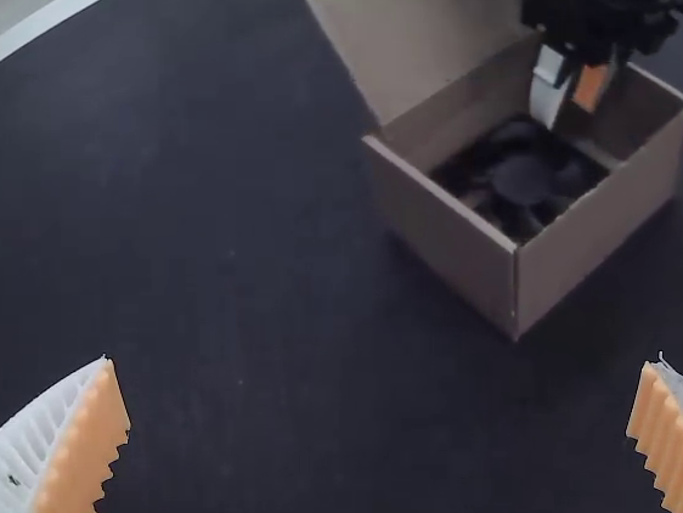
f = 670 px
(1) Range to the spot at pixel (261, 348) (centimetres)? A rough figure will do.
Solution: 43 cm.
(2) please estimate depth for the spot at pixel (95, 347)
In centimetres, please. A rough figure will do.
Solution: 46 cm.
(3) distance from camera to the spot at pixel (464, 193) (centimetres)? A rough figure will do.
Solution: About 45 cm from the camera.
(4) Compared with the spot at pixel (616, 23), is the spot at pixel (560, 131) closer to the camera? Return a boolean.
Solution: false
(5) camera to the spot at pixel (102, 185) distance pls
In centimetres, please. A rough figure will do.
Solution: It's about 57 cm away.
(6) Depth of the spot at pixel (548, 394) from the viewer (centimetres)? A rough figure will do.
Solution: Roughly 37 cm from the viewpoint.
(7) How far is it from the spot at pixel (464, 193) over to the spot at pixel (95, 347) (centimetres)? A rough figure will do.
Solution: About 29 cm.
